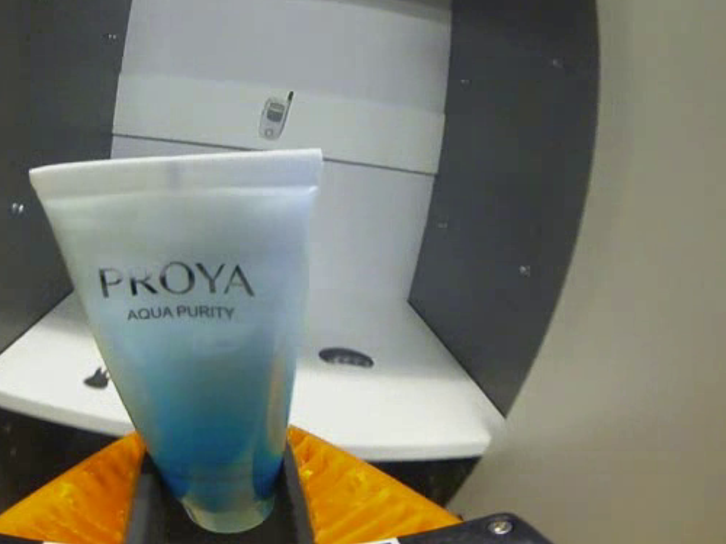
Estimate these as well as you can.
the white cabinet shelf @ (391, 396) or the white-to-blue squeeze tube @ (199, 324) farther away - The white cabinet shelf
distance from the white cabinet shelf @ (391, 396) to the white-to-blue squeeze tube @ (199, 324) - 0.26 m
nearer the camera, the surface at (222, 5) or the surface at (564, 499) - The surface at (564, 499)
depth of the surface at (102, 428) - 0.22 m
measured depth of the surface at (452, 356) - 0.39 m
